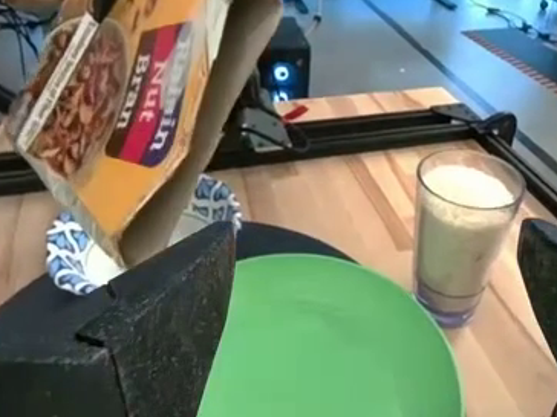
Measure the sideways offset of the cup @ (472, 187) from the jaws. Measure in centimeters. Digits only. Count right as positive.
9.1

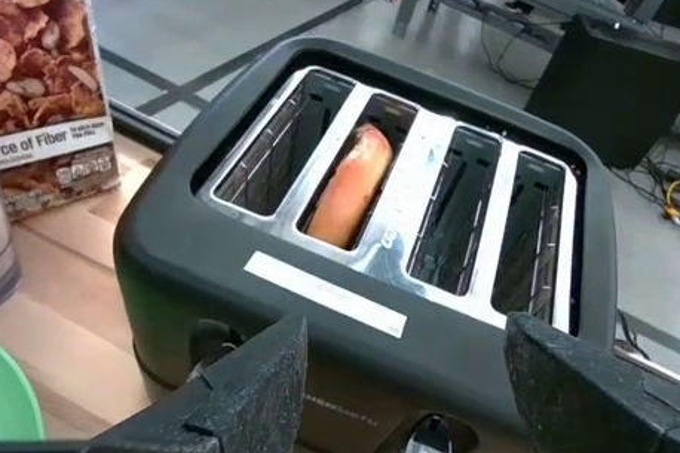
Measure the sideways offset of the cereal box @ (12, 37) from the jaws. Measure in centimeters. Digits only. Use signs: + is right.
-25.5

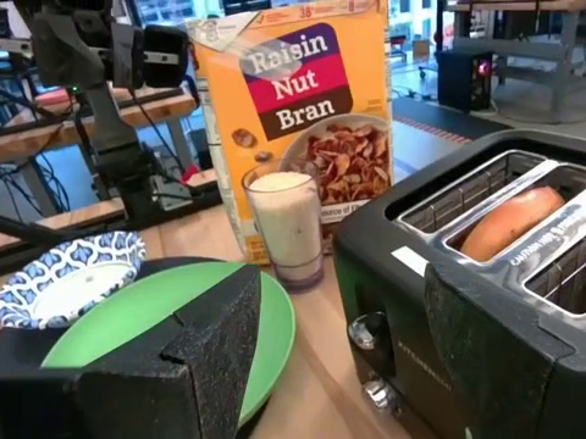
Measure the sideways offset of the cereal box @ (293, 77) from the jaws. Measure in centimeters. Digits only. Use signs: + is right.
-4.0

